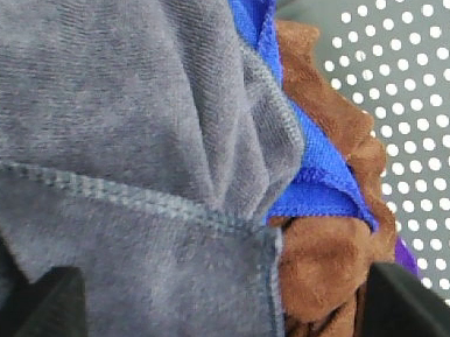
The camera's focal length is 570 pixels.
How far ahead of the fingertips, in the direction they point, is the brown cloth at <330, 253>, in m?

About 0.101 meters, forward only.

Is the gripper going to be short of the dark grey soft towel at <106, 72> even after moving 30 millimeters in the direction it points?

Yes

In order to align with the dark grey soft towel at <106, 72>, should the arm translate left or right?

Left, as far as I can tell.

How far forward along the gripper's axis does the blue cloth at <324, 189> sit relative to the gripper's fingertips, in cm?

Close to 10.7 centimeters.

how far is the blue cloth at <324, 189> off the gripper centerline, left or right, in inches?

Close to 1.7 inches right.

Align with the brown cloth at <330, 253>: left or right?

From what I can see, right.

